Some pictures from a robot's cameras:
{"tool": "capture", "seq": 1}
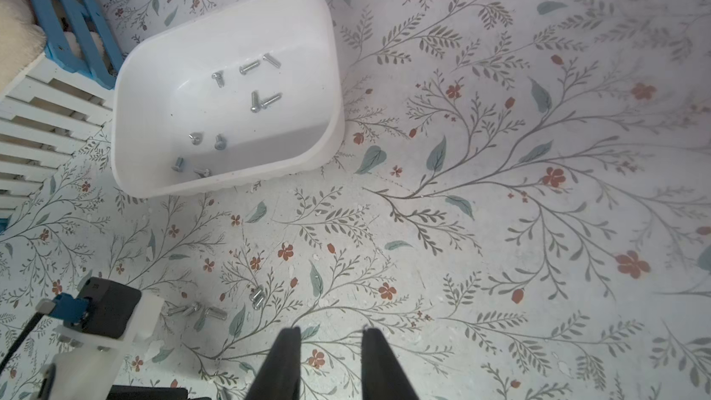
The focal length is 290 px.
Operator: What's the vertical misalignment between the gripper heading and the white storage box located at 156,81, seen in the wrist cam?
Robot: up: 1.5 in
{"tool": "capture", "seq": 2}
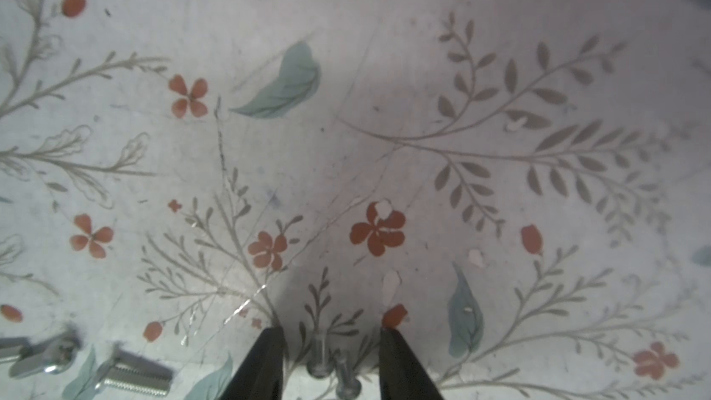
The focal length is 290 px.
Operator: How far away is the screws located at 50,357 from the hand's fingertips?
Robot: ~3.7 in
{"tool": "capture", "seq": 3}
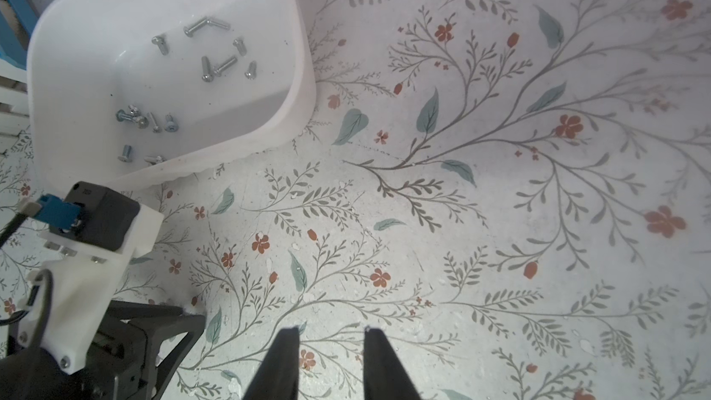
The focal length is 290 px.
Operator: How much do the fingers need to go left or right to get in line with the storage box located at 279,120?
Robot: left: 1.3 in
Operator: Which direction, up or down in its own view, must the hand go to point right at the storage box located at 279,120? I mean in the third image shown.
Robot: up
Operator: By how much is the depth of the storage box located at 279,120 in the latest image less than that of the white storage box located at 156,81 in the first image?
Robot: 6.3 in
